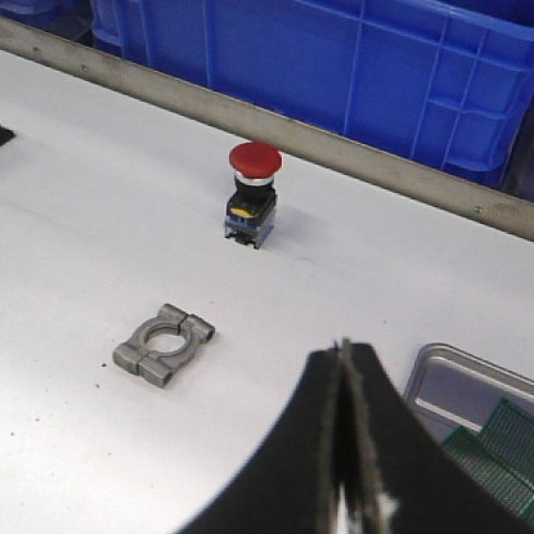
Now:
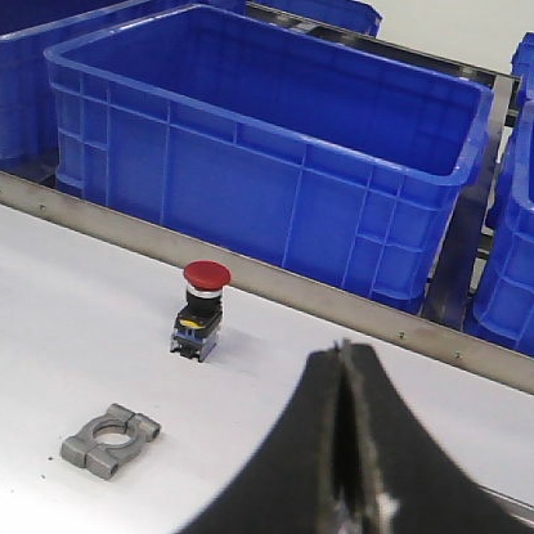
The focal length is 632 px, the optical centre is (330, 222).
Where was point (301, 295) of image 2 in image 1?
[365, 165]
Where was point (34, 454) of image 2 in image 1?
[87, 360]
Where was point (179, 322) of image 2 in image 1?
[230, 210]
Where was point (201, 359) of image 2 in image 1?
[257, 245]
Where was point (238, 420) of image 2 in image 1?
[296, 315]
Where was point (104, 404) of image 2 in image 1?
[157, 303]
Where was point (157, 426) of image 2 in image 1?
[211, 328]
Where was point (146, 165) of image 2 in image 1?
[184, 19]
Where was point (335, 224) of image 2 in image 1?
[402, 87]
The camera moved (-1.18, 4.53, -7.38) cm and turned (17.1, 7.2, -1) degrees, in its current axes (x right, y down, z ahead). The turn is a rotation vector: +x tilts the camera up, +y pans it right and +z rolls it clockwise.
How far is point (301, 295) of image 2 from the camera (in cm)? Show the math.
In image 1: (365, 165)
Lens distortion: small
Without the rotation = (365, 165) rotated by (-17.1, -7.2, 1) degrees = (284, 356)
Disparity in y = 356 − 295 = 61 px
Pixels from centre = 356 − 222 = 134 px
Depth = (focal length × move down − pixels from centre × move ahead) / disparity = (632 × 4.53 − 134 × (-7.38)) / 61 = (2862.96 − (-988.92)) / 61 = 3851.88 / 61 = 63.1 cm
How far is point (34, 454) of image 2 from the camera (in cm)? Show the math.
In image 1: (87, 360)
Lens distortion: small
Without the rotation = (87, 360) rotated by (-17.1, -7.2, 1) degrees = (-53, 590)
Disparity in y = 590 − 454 = 136 px
Pixels from centre = 590 − 222 = 368 px
Depth = (focal length × move down − pixels from centre × move ahead) / disparity = (632 × 4.53 − 368 × (-7.38)) / 136 = (2862.96 − (-2715.84)) / 136 = 5578.8 / 136 = 41.0 cm
